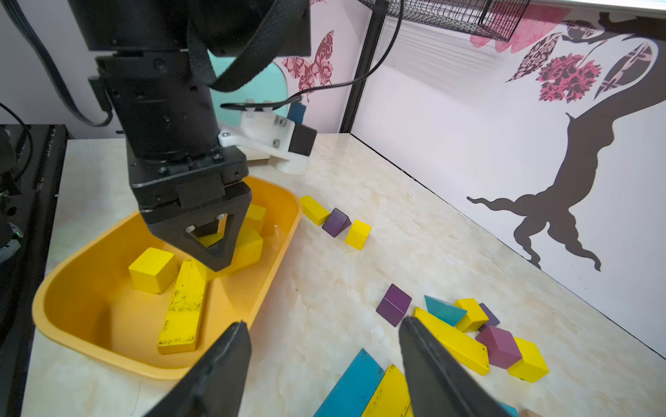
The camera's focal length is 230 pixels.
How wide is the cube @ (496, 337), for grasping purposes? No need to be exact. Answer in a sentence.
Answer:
To grasp the cube @ (496, 337), the gripper must open about 37 millimeters.
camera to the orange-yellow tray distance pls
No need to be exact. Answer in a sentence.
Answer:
By my estimate, the orange-yellow tray is 213 millimeters from the camera.
